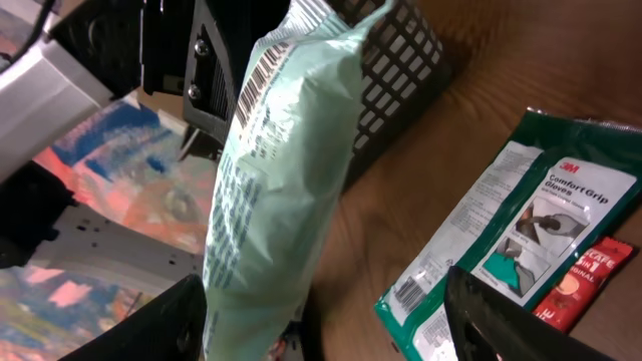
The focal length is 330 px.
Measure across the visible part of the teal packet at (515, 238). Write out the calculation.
True size ≈ 12.6 cm
Endpoints: (463, 197), (562, 275)
Apparent size = √((562 − 463)² + (275 − 197)²) = 126 px
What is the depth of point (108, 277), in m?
0.37
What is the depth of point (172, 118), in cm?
90.1
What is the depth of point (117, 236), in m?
0.38
